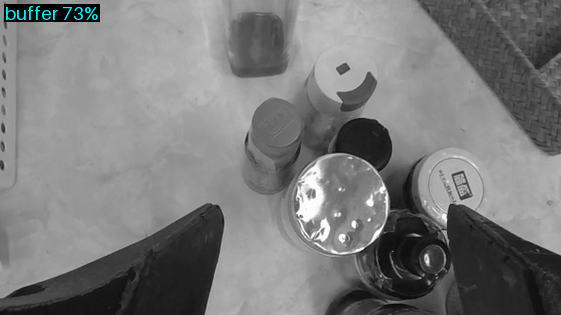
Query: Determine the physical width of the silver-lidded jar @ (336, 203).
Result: Somewhere near 5.9 centimeters.
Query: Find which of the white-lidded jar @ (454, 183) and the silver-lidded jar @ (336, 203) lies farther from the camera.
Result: The white-lidded jar.
